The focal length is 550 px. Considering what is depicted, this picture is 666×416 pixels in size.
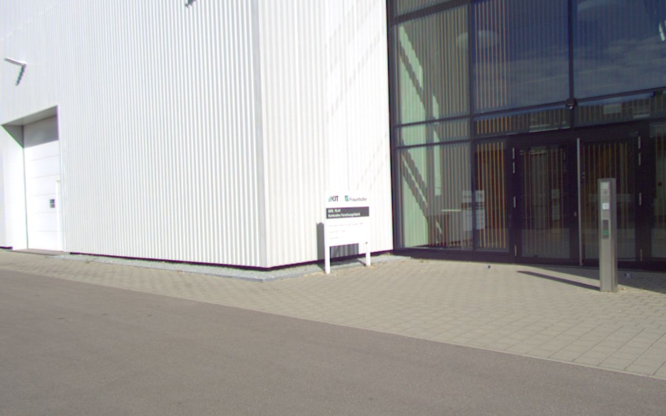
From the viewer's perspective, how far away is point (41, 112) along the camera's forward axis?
17.5 metres

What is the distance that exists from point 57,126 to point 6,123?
2.56 metres

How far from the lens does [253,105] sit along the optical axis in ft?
34.0

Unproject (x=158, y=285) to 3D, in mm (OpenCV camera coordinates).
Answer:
(-3013, 1312, 9677)

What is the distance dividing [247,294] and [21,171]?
52.0 ft

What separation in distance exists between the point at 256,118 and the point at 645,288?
6.94 meters

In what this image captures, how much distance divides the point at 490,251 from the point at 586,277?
16.2 feet

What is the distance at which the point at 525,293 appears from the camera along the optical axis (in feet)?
24.3

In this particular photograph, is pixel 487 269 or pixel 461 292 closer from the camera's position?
pixel 461 292

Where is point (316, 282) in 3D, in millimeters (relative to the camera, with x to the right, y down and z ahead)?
(-258, 1219, 9229)

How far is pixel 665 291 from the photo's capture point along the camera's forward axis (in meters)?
7.12

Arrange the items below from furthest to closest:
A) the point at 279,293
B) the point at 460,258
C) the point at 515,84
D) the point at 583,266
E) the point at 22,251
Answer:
the point at 22,251 > the point at 460,258 > the point at 515,84 > the point at 583,266 > the point at 279,293

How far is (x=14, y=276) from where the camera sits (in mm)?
12417

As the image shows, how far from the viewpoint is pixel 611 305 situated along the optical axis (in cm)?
640

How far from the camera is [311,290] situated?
8.55 metres

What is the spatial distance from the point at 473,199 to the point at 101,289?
7.43 meters

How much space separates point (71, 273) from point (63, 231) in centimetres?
463

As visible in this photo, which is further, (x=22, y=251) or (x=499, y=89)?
(x=22, y=251)

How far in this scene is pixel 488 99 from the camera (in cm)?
1123

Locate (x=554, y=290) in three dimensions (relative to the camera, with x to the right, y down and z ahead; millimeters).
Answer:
(3078, 1113, 7532)

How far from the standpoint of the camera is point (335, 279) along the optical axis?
958 cm

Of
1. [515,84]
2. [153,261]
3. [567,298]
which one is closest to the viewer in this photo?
[567,298]

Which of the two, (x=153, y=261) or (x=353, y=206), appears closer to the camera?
(x=353, y=206)
